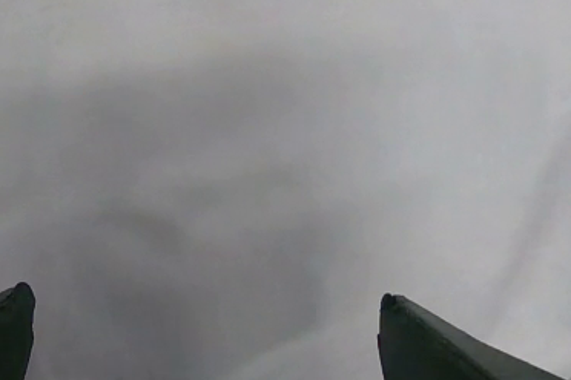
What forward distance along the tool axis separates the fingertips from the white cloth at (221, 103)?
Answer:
Approximately 8.0 centimetres.
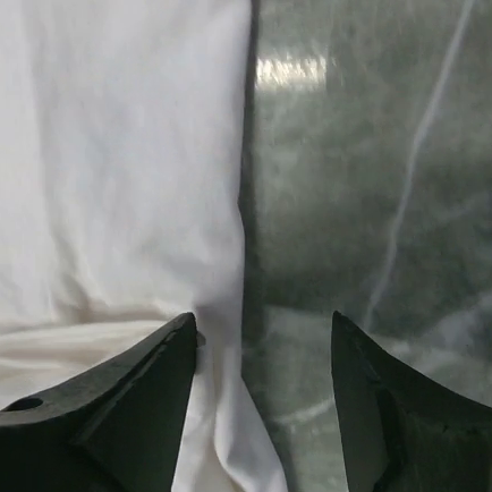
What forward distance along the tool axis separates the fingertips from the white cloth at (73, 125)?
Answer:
Approximately 4.4 centimetres.
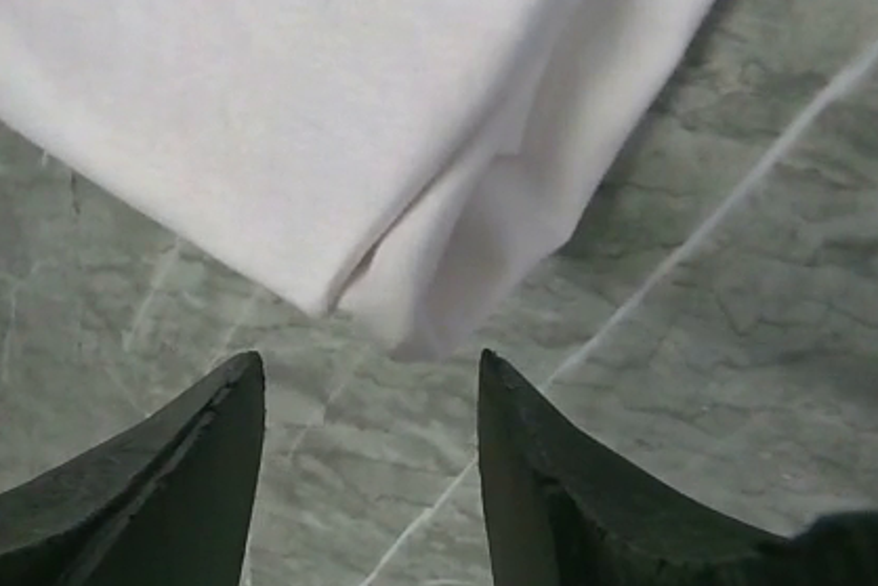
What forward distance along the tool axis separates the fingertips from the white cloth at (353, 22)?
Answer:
Approximately 4.3 centimetres.
